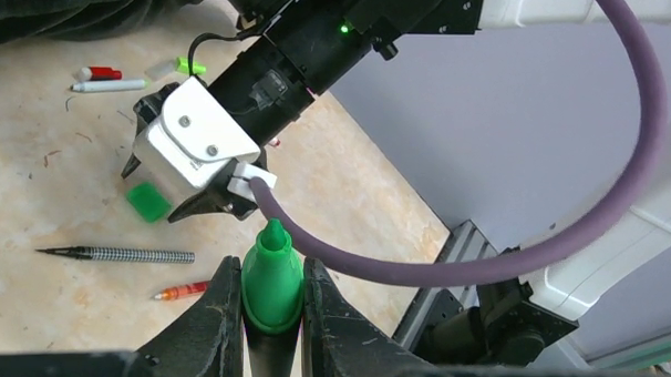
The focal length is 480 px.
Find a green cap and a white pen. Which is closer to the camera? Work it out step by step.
Green cap: at (272, 269), depth: about 11.7 cm
White pen: at (128, 83), depth: about 46.5 cm
Compare the depths: 11.7 < 46.5
Answer: green cap
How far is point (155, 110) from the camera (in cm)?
28.3
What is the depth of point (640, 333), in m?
0.70
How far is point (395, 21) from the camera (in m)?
0.26
